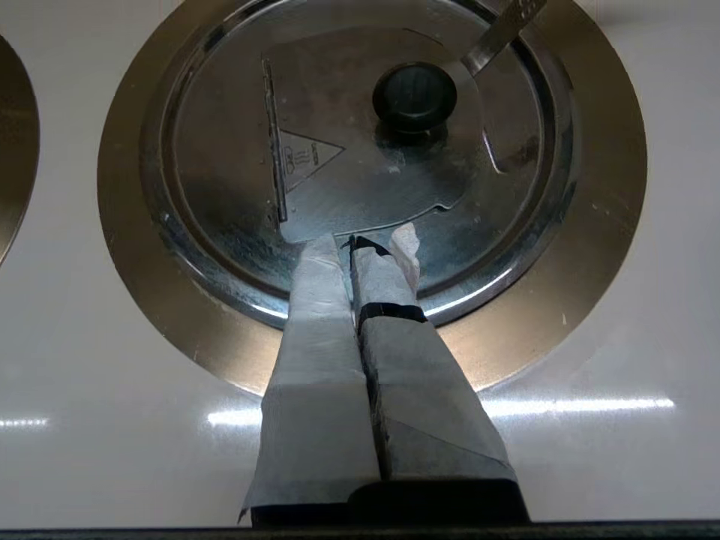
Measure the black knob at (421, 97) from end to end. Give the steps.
True span: about 4.3 cm
Edges: (373, 97), (457, 97)
Span in pixels = 457 - 373 = 84 px
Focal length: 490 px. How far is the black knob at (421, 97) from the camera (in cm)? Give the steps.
Distance from the camera = focal length * true span / span in pixels = 490 * 4.3 / 84 = 25.1 cm
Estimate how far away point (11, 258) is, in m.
0.273
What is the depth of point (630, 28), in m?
0.277
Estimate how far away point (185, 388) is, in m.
0.242
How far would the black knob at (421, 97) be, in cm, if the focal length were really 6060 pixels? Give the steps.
Distance from the camera = focal length * true span / span in pixels = 6060 * 4.3 / 84 = 310.2 cm
